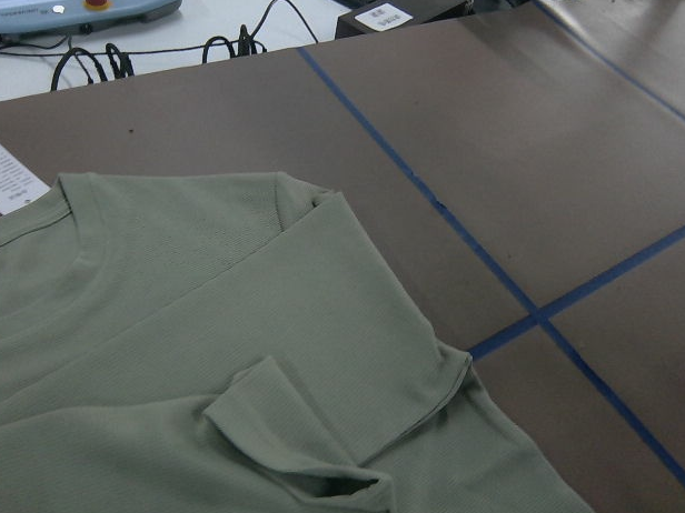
* **true distance point x=339, y=141 to point x=379, y=401:** 25.2 centimetres
* **point x=198, y=311 depth estimate:** 37.1 centimetres
* **point x=306, y=502 camera depth:** 31.2 centimetres
